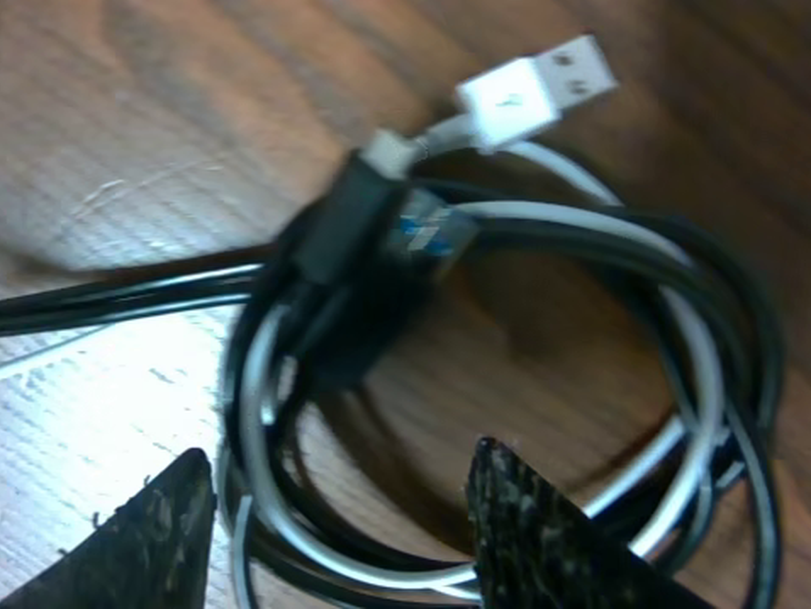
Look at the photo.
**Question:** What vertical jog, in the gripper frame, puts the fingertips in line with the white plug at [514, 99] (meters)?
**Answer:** Up: 0.063m.

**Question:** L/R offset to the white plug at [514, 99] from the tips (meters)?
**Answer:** Right: 0.035m.

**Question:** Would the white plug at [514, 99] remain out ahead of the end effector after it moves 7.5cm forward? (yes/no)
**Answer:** No.

